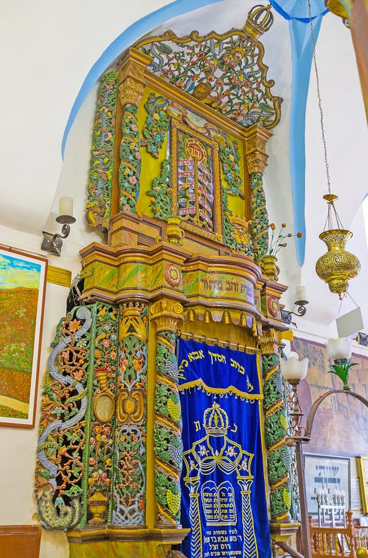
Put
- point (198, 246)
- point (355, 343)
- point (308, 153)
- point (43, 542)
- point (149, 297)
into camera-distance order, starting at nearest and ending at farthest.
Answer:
point (43, 542) → point (149, 297) → point (198, 246) → point (308, 153) → point (355, 343)

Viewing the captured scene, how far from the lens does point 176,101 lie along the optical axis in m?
6.62

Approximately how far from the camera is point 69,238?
5.24 meters

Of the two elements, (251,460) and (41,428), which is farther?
(251,460)

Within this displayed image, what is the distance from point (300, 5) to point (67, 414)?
490 centimetres

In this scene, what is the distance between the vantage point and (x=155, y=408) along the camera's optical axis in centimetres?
469

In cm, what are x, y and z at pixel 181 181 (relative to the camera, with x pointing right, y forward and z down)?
(-3, 625, -110)

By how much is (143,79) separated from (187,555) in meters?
4.75

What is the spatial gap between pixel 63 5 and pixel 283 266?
4.12 meters

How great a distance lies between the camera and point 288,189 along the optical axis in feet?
24.1

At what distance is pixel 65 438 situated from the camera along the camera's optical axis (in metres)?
4.48

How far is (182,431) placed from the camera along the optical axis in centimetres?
492

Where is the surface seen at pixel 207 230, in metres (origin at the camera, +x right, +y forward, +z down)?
(0.27, 6.29, -0.55)

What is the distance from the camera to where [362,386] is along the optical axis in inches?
330

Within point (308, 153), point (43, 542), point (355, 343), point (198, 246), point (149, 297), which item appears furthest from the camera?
point (355, 343)

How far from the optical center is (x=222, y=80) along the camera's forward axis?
21.9ft

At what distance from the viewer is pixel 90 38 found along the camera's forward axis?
509cm

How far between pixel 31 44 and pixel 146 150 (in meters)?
1.73

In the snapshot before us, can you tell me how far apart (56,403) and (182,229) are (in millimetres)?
2366

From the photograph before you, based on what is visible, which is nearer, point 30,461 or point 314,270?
point 30,461

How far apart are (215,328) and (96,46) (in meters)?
2.89

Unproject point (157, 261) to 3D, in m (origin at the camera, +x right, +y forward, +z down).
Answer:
(-0.24, 5.10, -0.16)

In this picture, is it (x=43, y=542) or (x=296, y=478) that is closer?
(x=43, y=542)
